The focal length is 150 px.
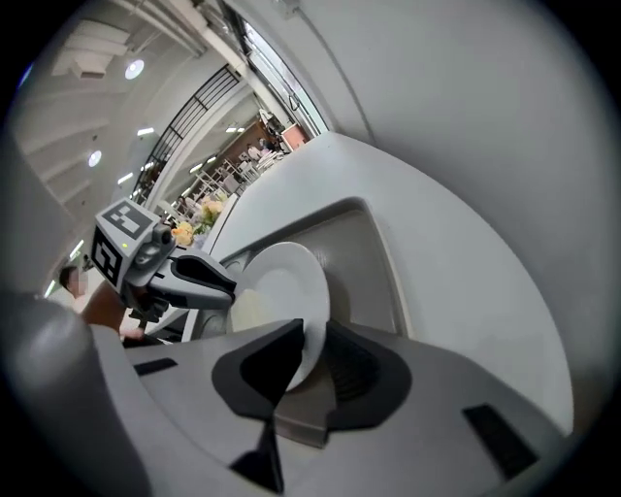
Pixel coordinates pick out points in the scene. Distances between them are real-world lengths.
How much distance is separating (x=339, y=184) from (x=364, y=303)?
22.4cm

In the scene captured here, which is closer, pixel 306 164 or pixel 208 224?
pixel 306 164

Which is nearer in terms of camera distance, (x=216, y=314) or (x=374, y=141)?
(x=216, y=314)

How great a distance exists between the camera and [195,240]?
0.681 metres

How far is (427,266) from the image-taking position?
0.111 meters

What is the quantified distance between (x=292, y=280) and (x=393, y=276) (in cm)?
9.0

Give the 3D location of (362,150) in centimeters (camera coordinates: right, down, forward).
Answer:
(12.1, -23.5, 30.6)

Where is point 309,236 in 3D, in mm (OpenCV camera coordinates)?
(-4, -16, 202)

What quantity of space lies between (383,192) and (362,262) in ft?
0.394

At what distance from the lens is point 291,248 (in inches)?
5.65

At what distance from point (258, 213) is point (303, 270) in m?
0.338

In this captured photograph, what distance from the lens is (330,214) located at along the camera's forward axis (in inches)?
7.55

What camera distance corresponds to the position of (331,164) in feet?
1.131

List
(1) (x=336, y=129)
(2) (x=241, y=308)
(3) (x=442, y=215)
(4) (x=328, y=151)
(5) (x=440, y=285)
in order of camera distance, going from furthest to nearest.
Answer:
(1) (x=336, y=129), (4) (x=328, y=151), (2) (x=241, y=308), (3) (x=442, y=215), (5) (x=440, y=285)

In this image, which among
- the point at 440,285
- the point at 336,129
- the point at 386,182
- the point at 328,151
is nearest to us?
the point at 440,285

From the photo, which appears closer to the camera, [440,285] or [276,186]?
[440,285]

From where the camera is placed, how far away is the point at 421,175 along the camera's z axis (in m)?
0.169

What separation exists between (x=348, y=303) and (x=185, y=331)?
0.422 metres

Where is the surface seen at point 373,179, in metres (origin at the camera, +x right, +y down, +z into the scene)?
(0.101, -0.115, 0.220)

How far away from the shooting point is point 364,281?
0.125m

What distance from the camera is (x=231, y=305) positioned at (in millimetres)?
172

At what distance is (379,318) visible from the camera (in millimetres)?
101

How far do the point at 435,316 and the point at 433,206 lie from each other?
4.74 inches
